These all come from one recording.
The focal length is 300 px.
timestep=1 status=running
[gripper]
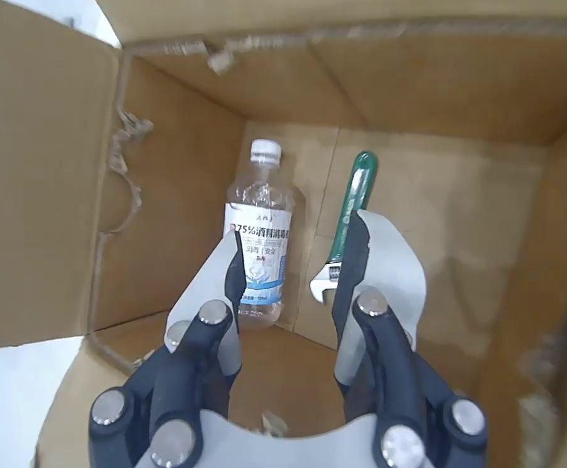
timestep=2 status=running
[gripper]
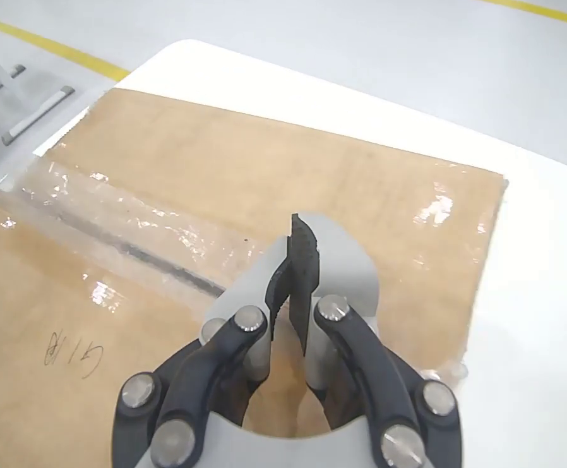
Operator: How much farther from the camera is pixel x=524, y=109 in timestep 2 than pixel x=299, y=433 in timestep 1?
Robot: 37.3 inches
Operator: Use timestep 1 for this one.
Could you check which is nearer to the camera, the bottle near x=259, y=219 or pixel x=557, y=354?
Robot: pixel x=557, y=354
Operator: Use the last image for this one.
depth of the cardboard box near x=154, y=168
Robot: about 8.1 inches
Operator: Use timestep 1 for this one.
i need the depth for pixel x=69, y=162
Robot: about 8.3 inches
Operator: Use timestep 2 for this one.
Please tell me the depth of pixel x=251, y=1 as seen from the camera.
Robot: about 74.2 inches
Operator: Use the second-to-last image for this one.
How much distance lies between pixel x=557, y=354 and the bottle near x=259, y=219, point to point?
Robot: about 8.7 inches
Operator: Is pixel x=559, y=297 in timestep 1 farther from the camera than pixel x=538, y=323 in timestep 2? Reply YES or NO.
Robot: NO
